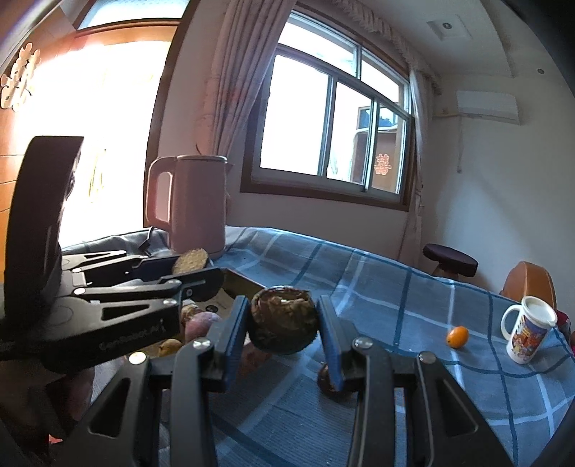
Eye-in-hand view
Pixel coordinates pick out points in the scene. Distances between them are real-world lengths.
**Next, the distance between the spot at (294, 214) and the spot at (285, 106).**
75.0 centimeters.

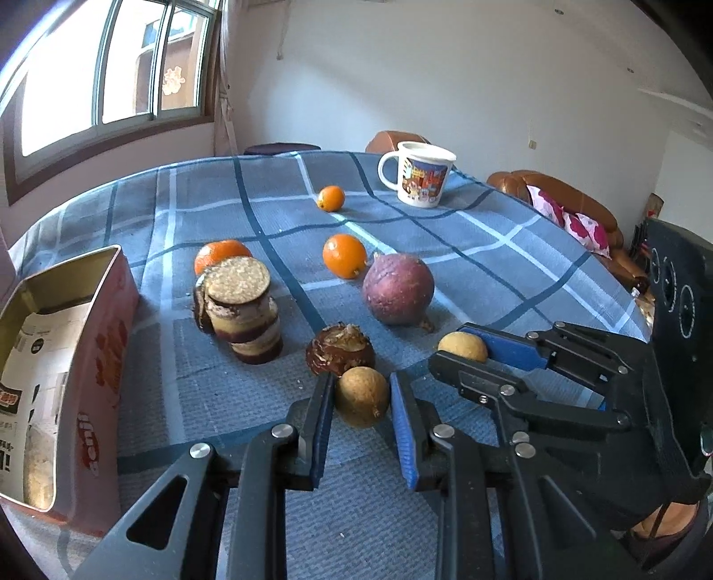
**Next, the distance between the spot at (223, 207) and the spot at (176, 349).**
23.4 centimeters.

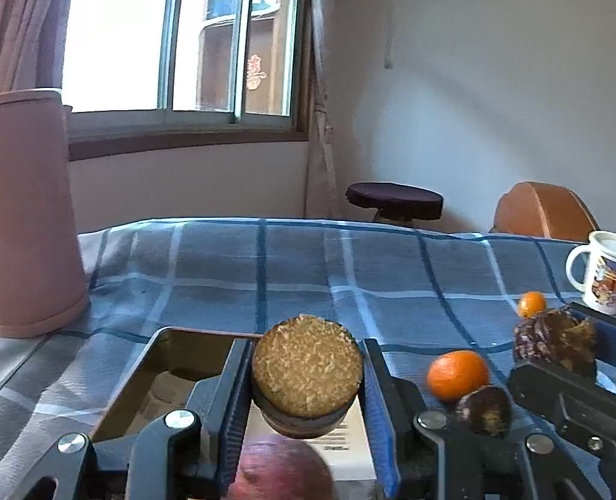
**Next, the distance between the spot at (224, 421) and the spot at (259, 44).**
228.6 centimeters.

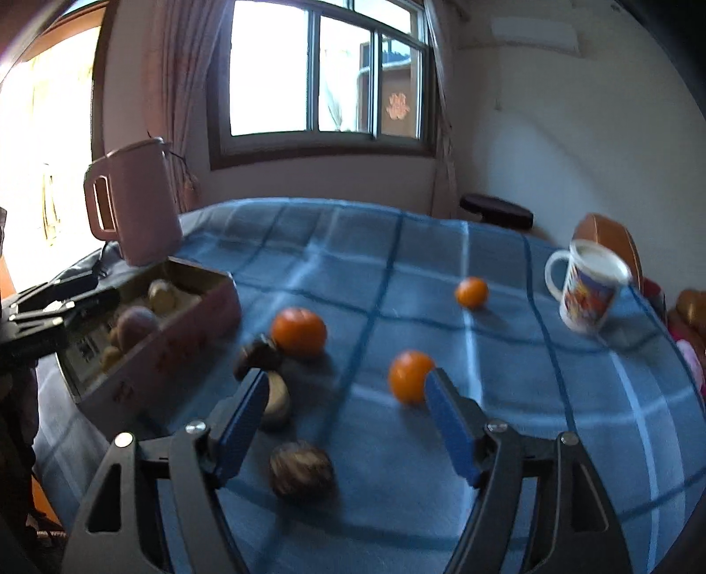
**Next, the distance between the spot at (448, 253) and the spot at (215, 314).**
31.0 centimeters.

